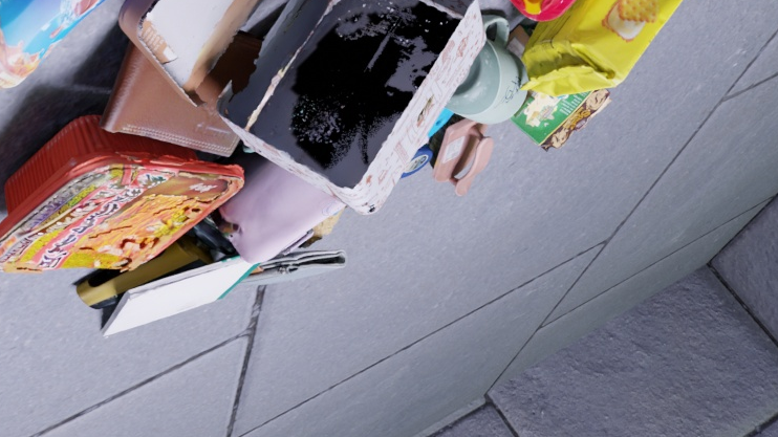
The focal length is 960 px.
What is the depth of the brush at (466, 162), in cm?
116.1
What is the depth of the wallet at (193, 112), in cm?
72.9
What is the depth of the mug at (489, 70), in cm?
100.2
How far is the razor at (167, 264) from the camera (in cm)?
98.3
